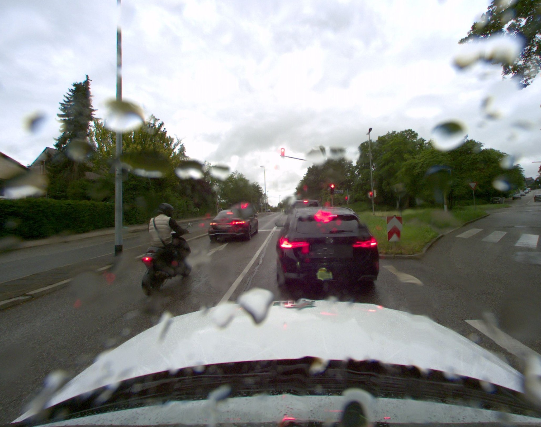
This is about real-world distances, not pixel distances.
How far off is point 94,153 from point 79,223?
10.3m

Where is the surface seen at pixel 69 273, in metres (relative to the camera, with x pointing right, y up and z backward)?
(-4.53, -1.33, -6.33)

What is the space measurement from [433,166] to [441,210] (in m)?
4.16

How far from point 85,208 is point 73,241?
15.6 ft

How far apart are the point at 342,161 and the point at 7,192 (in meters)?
52.5

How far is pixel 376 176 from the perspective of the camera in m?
43.0

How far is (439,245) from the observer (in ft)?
26.9

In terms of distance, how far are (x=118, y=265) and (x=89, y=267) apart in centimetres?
60

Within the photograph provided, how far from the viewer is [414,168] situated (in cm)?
1761

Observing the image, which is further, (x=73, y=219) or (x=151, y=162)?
(x=151, y=162)

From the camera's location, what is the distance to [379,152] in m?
46.0

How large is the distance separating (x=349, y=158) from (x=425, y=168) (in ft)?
145

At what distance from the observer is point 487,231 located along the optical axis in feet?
35.5

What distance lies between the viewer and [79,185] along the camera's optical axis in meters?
24.8

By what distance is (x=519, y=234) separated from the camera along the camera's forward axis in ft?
31.1

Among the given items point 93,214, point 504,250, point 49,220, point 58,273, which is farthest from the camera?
point 93,214

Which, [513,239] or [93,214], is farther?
[93,214]

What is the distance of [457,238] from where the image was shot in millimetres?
9489

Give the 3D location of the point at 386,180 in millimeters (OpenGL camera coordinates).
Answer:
(20107, 5563, -41967)

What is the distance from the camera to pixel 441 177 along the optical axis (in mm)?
14756

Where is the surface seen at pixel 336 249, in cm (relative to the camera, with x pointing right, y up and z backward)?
(112, -59, -418)

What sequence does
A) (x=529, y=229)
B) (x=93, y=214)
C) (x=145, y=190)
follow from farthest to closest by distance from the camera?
1. (x=145, y=190)
2. (x=93, y=214)
3. (x=529, y=229)

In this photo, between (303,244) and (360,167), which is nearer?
(303,244)
